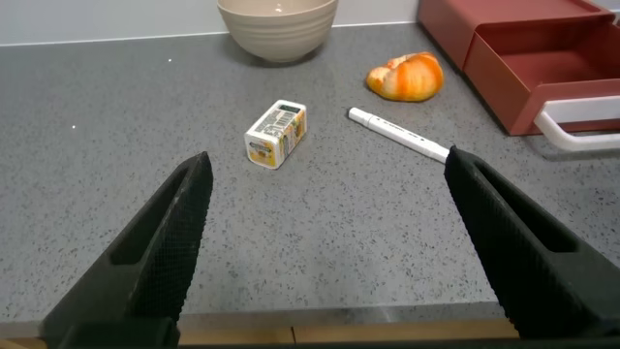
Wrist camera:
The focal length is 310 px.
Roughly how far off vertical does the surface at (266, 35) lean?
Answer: 14 deg
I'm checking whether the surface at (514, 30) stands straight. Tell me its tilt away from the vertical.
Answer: 22 deg
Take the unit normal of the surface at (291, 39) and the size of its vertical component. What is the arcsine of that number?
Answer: 16 deg
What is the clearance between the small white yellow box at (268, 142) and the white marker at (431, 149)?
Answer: 59 mm
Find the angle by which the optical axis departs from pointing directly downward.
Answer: 44 deg
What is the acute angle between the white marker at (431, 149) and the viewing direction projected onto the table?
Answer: 47 deg
